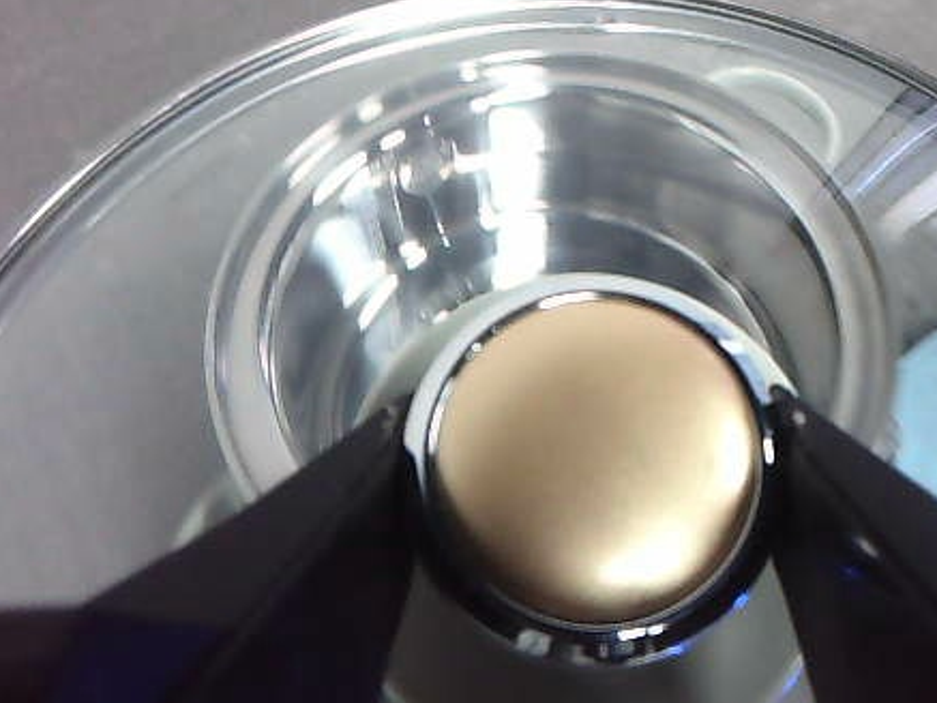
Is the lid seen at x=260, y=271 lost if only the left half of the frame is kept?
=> no
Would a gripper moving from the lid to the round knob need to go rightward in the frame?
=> yes
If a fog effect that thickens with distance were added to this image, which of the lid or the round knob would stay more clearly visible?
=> the round knob
